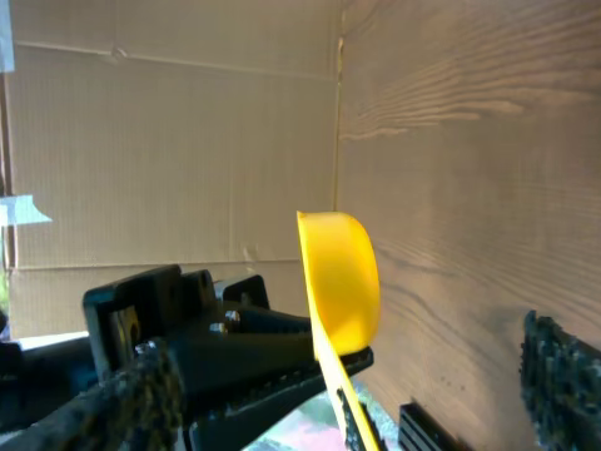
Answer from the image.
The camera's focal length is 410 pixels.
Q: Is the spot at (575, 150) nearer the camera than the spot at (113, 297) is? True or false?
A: false
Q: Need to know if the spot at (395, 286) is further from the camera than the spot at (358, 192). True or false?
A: false
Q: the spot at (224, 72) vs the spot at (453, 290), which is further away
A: the spot at (224, 72)
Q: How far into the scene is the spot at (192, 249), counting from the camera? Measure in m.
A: approx. 0.824 meters
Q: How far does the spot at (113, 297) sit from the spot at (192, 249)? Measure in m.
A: approx. 0.678 meters
